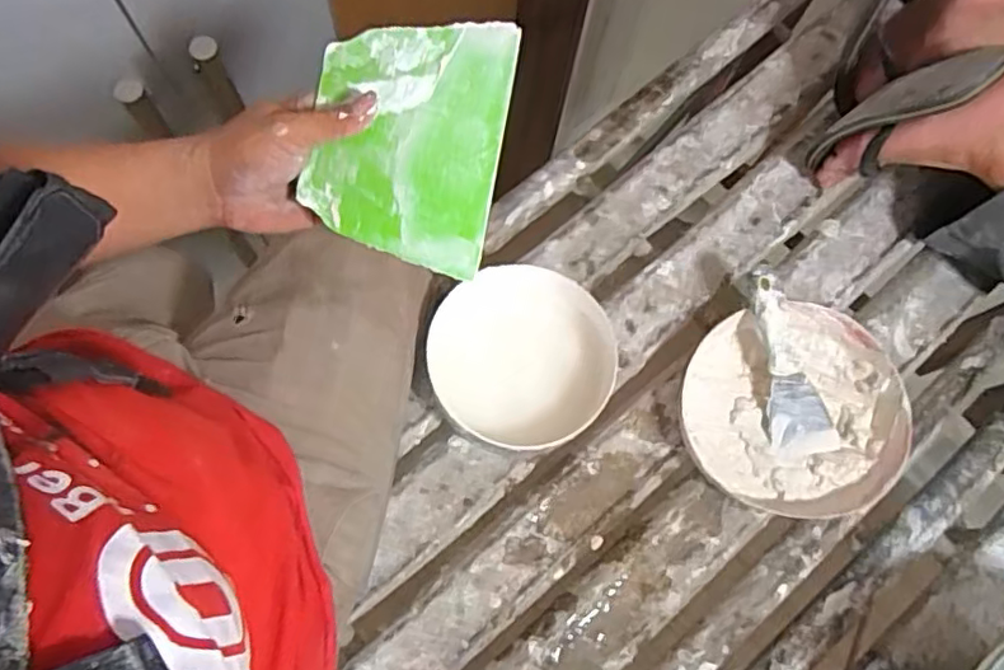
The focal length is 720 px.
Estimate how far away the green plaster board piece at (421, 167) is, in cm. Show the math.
Opposite edges: (488, 21), (439, 275)
Real size ≈ 16.9 cm
Size in pixels = √((488 − 439)² + (275 − 21)²) = 259 px
Distance from the camera = focal length × real size / size in pixels = 720 × 16.9 / 259 = 47.0 cm
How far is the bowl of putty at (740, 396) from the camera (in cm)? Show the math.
Opposite edges: (679, 409), (911, 409)
Real size ≈ 23.3 cm
Size in pixels = 911 − 679 = 232 px
Distance from the camera = focal length × real size / size in pixels = 720 × 23.3 / 232 = 72.3 cm
